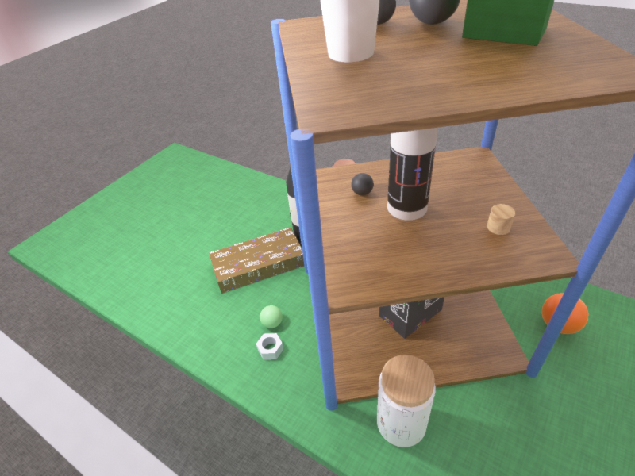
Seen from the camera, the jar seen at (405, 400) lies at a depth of 52.6 cm.
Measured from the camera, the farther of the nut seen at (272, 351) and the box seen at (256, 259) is the box.
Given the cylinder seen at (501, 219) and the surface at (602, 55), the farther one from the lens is the cylinder seen at (501, 219).
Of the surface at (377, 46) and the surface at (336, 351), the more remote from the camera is the surface at (336, 351).
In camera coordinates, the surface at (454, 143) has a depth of 252.0 cm.
